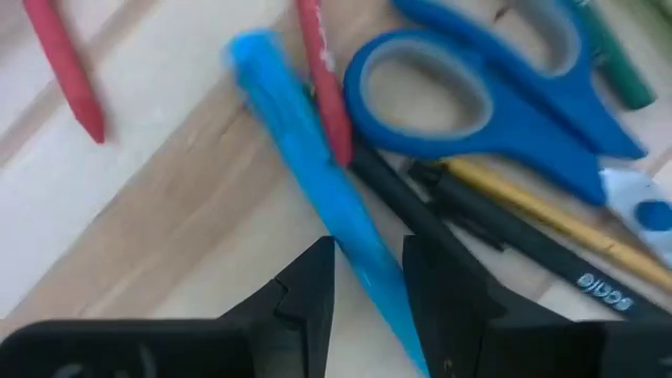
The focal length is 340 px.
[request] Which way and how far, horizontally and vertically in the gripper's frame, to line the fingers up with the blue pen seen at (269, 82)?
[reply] 0.031m left, 0.050m up
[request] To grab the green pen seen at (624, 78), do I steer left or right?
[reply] right
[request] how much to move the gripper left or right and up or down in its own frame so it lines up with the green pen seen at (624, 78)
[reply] 0.085m right, 0.052m up
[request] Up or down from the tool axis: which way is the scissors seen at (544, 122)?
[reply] up
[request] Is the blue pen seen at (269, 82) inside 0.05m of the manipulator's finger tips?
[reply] no
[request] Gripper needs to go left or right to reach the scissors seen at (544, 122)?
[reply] right
